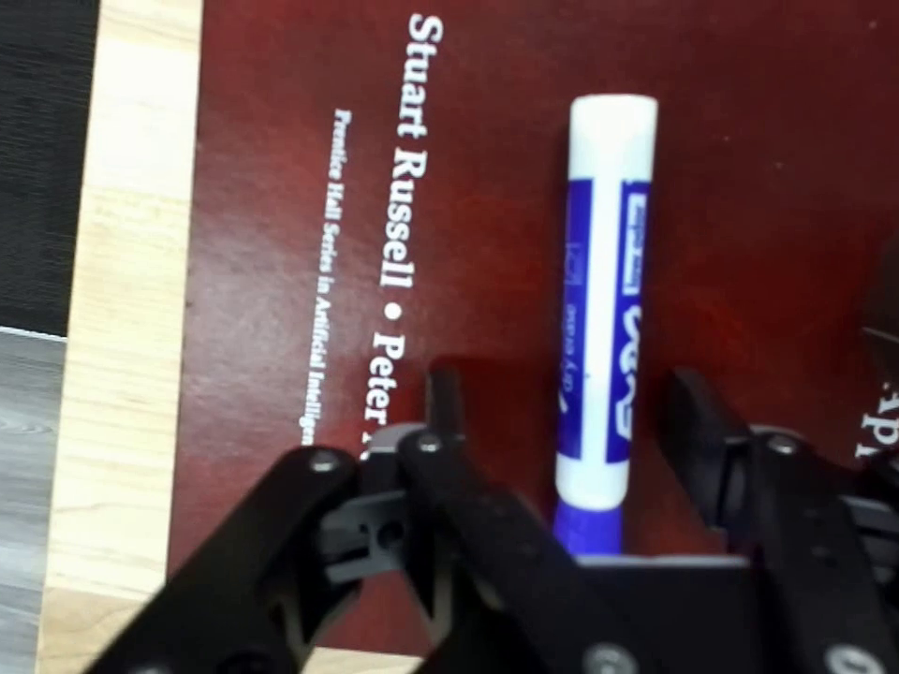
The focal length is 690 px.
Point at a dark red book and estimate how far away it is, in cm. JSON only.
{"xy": [845, 106], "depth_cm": 16.2}
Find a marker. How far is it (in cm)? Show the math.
Location: (611, 118)
Edge pixels: (563, 321), (639, 327)
Span in pixels = √((639 − 563)² + (327 − 321)²) = 76 px
Actual span ≈ 1.7 cm
Depth = focal length × actual span ÷ span in pixels = 690 × 1.7 ÷ 76 = 15.4 cm
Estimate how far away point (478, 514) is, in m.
0.096
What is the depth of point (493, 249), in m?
0.170
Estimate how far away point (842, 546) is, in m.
0.092
